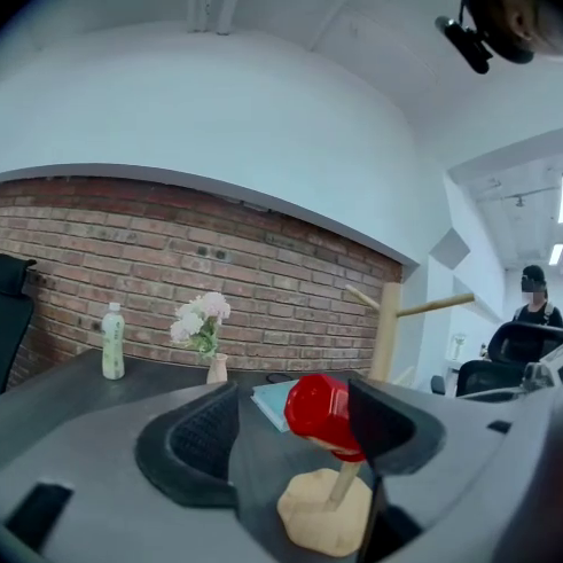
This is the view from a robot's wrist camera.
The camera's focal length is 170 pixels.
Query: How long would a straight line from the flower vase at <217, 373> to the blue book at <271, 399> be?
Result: About 163 millimetres apart.
